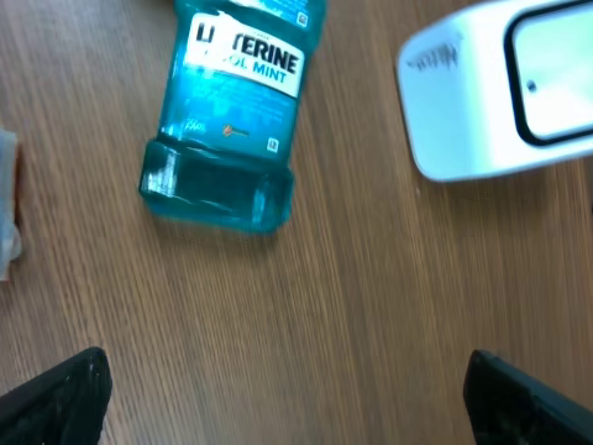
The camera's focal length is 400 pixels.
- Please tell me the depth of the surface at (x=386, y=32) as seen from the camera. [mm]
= 259
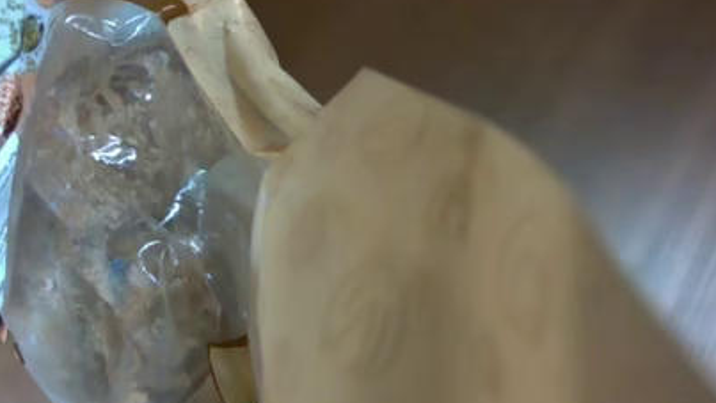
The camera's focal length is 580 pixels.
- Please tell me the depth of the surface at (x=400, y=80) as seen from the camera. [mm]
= 214
